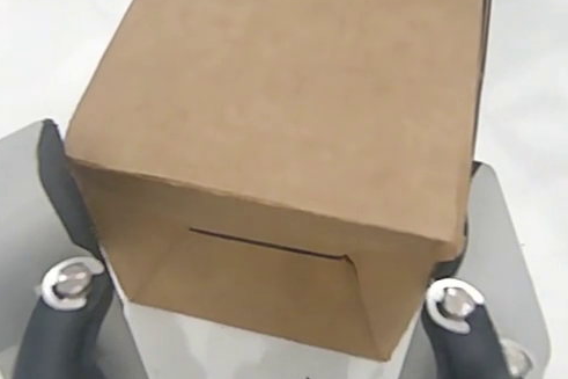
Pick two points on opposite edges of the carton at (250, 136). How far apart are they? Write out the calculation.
Physical span ≈ 7.8 cm
Opposite edges: (76, 108), (471, 172)
Span in the image = √((471 - 76)² + (172 - 108)²) = 400 px
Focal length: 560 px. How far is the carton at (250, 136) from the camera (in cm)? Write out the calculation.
Depth = focal length · physical span / span in the image = 560 · 7.8 / 400 = 10.9 cm
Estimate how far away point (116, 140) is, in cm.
10.7
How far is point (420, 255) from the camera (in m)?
0.100
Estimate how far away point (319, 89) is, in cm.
11.4
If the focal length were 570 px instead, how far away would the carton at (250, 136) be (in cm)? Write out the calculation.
Depth = focal length · physical span / span in the image = 570 · 7.8 / 400 = 11.1 cm
